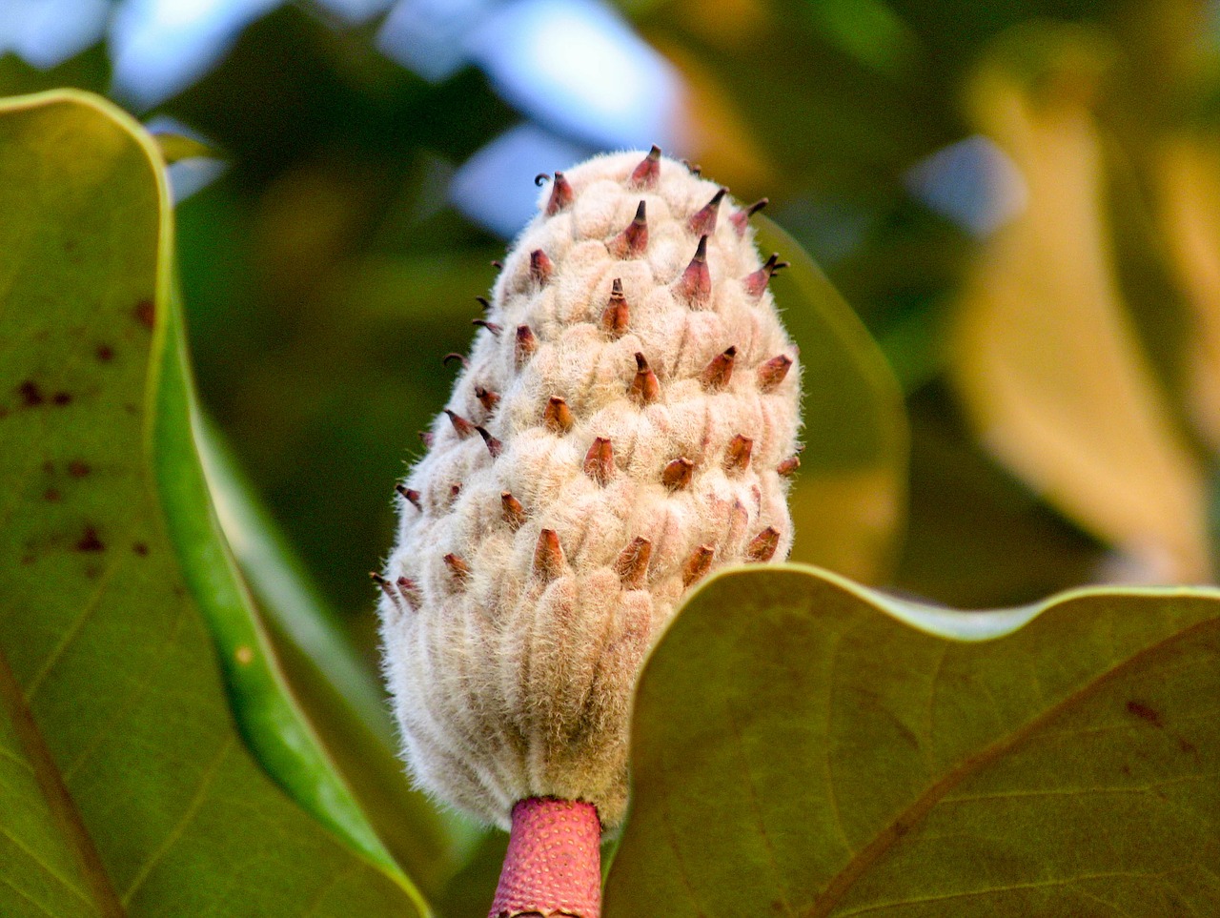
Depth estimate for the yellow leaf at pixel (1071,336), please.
About 409 mm
